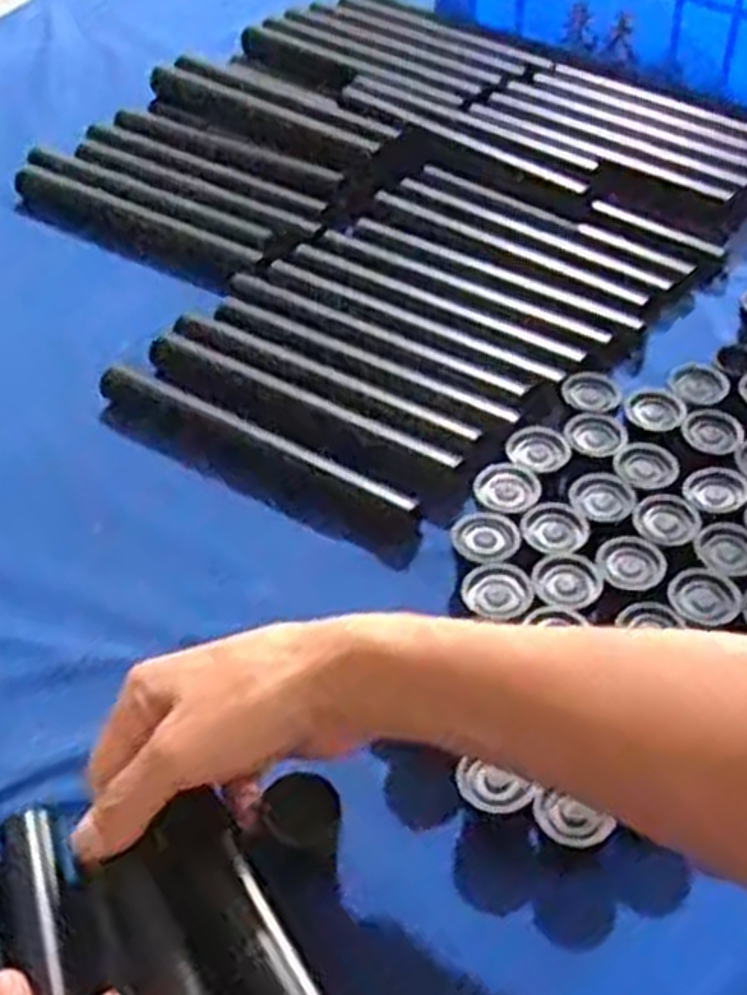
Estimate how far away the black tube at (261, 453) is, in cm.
69.7
